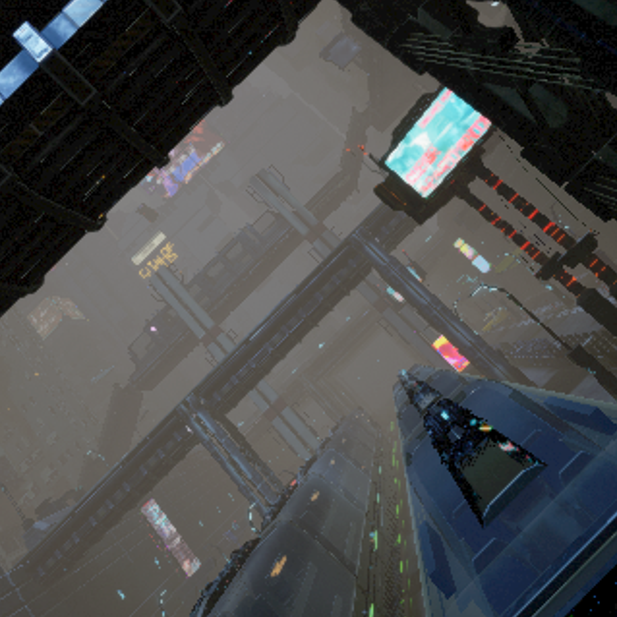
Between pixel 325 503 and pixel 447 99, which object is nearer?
pixel 447 99

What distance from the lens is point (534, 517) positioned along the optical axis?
34.0 feet

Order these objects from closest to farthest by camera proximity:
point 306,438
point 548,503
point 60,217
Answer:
point 60,217, point 548,503, point 306,438

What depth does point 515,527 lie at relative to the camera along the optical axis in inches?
411

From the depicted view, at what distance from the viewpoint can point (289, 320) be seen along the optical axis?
36307mm

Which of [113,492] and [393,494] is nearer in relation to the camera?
[113,492]

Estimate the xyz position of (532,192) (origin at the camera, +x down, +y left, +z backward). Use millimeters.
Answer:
(-9218, -16626, -48196)

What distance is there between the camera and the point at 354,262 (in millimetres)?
35649

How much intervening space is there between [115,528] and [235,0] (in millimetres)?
46857

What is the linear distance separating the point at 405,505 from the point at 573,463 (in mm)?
39136

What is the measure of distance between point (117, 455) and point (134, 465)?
98.7 ft

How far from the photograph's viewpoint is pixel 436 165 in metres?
14.2

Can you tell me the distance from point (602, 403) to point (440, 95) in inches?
589

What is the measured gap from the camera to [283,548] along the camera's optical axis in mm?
20833

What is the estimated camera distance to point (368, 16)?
827 cm

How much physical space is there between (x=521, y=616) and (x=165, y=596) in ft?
159

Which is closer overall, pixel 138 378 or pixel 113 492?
pixel 113 492

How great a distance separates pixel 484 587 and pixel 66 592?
38240 millimetres

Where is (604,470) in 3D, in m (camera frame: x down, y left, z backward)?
(1.34, -2.57, -6.26)

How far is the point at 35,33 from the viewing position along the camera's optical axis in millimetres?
5980

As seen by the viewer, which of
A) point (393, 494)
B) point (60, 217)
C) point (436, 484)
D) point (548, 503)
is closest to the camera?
point (60, 217)

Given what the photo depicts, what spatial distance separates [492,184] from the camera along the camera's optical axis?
14291 millimetres

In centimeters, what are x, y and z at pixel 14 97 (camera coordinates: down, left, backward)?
(-232, 324, -618)
